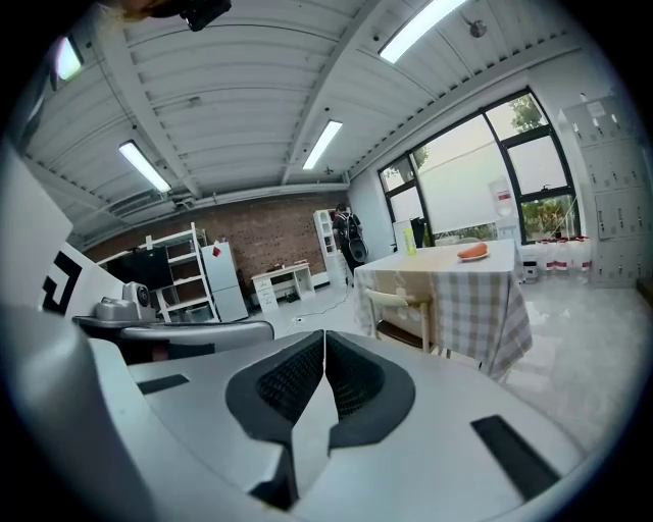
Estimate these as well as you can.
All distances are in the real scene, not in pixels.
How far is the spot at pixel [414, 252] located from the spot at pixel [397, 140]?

Approx. 9.2 ft

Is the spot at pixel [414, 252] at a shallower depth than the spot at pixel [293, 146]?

Yep

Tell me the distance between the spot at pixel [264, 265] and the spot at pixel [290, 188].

Approx. 6.2 ft

